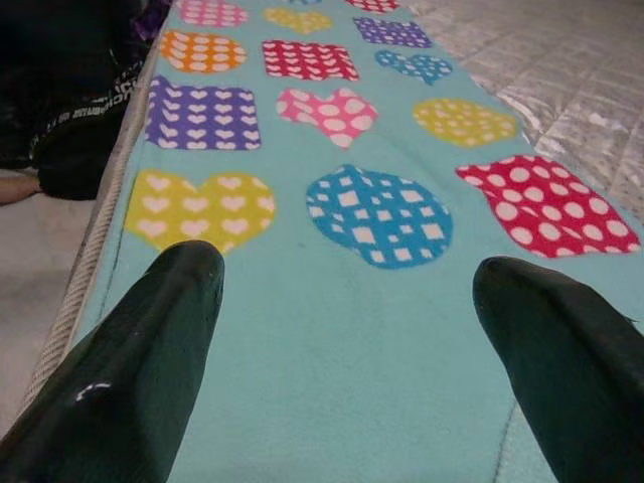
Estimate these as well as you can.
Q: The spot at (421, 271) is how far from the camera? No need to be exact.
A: Its depth is about 30 cm.
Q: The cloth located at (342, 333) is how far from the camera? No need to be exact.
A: Its depth is about 25 cm.
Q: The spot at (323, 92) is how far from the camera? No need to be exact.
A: Its depth is about 52 cm.
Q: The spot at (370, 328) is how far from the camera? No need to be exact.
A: Its depth is about 26 cm.
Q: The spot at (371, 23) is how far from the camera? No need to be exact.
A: Its depth is about 76 cm.
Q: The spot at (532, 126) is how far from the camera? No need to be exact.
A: Its depth is about 54 cm.
